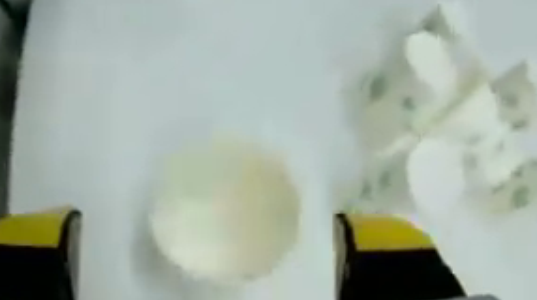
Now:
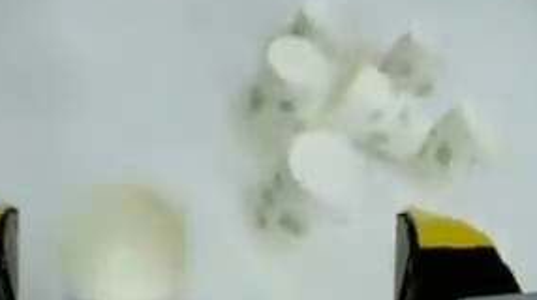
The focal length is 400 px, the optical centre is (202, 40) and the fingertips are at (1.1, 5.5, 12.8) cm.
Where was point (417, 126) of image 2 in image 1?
[506, 161]
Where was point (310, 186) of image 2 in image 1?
[416, 193]
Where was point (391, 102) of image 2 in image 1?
[494, 128]
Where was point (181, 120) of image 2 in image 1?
[295, 87]
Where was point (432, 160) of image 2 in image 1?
[507, 199]
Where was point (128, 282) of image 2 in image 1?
[229, 250]
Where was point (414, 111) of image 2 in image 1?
[509, 145]
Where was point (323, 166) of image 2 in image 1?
[432, 177]
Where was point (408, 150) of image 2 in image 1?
[487, 182]
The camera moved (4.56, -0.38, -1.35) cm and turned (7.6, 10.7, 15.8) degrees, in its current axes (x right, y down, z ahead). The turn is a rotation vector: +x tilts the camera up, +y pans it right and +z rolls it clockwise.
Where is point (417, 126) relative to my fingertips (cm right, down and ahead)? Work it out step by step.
In image 1: (506, 161)
Lens distortion: too large to triangulate
Estimated depth: about 29.3 cm
Right of the camera: about 17.9 cm
Down from the camera: about 7.1 cm
Offset = (right, down, depth) - fingertips = (17.9, 7.1, 29.3) - (1.1, 5.5, 12.8) = (16.8, 1.6, 16.5) cm
Between the fingers? no
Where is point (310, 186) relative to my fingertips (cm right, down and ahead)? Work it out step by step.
In image 1: (416, 193)
Lens distortion: too large to triangulate
Estimated depth: about 21.0 cm
Right of the camera: about 6.1 cm
Down from the camera: about 8.3 cm
Offset = (right, down, depth) - fingertips = (6.1, 8.3, 21.0) - (1.1, 5.5, 12.8) = (5.0, 2.8, 8.2) cm
Between the fingers? no
